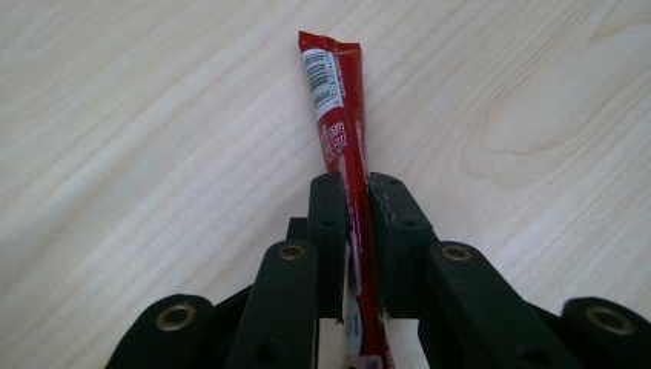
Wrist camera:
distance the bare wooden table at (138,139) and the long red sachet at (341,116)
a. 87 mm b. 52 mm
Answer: a
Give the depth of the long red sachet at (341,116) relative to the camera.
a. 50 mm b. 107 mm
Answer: b
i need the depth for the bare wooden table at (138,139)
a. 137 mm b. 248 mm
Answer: a
